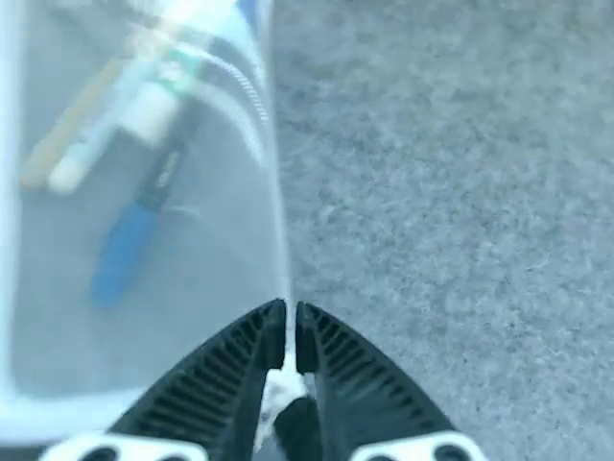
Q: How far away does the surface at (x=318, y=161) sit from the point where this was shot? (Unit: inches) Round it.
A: That's 8 in.
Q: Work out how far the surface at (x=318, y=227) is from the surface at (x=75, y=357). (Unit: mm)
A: Best guess: 112 mm.
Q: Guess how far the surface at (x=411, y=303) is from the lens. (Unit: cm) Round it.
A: About 18 cm.
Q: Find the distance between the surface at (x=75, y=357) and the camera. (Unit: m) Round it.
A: I'd estimate 0.17 m.
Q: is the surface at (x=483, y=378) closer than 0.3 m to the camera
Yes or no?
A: yes
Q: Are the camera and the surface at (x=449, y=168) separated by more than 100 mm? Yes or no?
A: yes
